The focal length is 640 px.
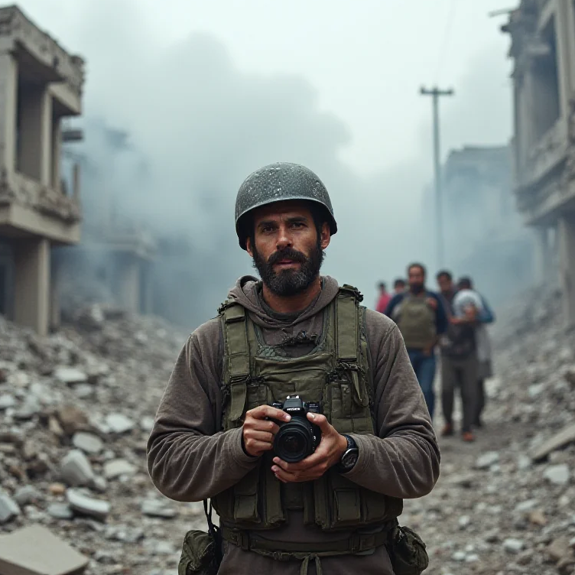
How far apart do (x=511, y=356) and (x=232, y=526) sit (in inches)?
525

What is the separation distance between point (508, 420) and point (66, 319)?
1216 centimetres

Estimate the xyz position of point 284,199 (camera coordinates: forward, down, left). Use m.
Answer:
(1.87, -0.26, 0.01)

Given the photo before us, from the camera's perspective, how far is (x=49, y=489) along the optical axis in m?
5.42

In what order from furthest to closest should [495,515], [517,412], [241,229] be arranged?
[517,412] > [495,515] > [241,229]

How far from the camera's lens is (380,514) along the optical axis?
1.74 m

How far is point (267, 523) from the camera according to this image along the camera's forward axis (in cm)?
171

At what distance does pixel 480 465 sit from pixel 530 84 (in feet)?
36.7

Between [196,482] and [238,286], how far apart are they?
1.99 ft

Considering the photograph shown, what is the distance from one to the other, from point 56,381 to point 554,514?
7.05 m

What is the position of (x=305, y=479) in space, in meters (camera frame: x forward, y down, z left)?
(1.62, 0.49, -0.05)

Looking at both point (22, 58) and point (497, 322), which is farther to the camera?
point (497, 322)

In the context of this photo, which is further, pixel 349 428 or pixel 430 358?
pixel 430 358

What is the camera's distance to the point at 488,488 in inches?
230

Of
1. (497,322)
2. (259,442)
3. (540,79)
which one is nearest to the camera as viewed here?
(259,442)

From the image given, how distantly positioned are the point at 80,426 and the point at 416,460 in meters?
5.93

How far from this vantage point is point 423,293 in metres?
6.40

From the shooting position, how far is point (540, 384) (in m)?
9.64

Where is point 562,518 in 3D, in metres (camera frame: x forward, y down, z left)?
(4.70, 1.70, -2.03)

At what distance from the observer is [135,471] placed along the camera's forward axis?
6.48 meters

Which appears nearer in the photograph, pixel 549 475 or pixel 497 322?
pixel 549 475

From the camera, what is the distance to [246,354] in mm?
1802

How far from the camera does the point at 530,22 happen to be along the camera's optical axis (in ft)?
47.7
